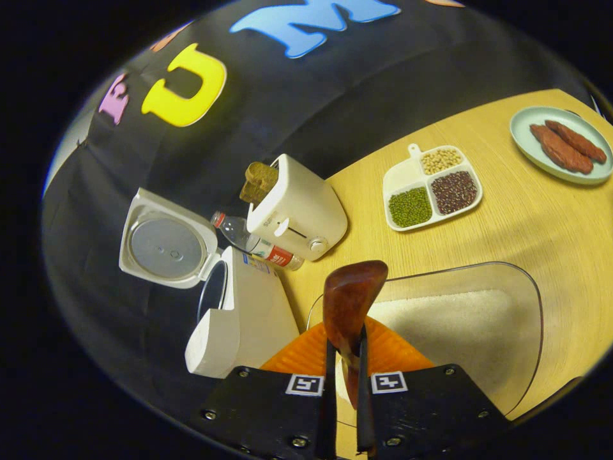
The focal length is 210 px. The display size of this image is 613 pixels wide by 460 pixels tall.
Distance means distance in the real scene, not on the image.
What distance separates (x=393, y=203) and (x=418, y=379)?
0.31 m

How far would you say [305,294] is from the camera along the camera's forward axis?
16.09 inches

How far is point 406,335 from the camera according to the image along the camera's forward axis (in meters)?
0.19

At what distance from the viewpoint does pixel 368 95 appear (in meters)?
0.39

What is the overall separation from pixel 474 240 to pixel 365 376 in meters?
0.23

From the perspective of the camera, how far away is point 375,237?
337mm

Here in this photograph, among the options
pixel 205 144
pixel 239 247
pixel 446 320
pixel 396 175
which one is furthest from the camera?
pixel 205 144

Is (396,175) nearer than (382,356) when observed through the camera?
No

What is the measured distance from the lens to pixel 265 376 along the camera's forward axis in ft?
0.22

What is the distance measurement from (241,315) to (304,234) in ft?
0.60

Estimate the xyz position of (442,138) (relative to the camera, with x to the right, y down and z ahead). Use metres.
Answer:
(0.261, -0.214, 0.307)

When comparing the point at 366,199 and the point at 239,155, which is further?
the point at 239,155

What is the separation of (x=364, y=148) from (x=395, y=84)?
0.24m

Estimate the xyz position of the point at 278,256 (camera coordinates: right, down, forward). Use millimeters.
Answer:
(-60, 63, 427)

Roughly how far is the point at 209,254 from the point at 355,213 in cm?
35.4

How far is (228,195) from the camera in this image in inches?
28.45

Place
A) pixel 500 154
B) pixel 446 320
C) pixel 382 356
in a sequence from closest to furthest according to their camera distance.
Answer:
pixel 382 356, pixel 446 320, pixel 500 154

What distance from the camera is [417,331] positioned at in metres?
0.18

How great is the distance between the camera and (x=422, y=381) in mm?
52

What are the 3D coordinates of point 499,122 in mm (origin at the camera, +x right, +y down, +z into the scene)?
(346, -244, 201)

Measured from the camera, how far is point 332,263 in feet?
1.27

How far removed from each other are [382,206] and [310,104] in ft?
1.17
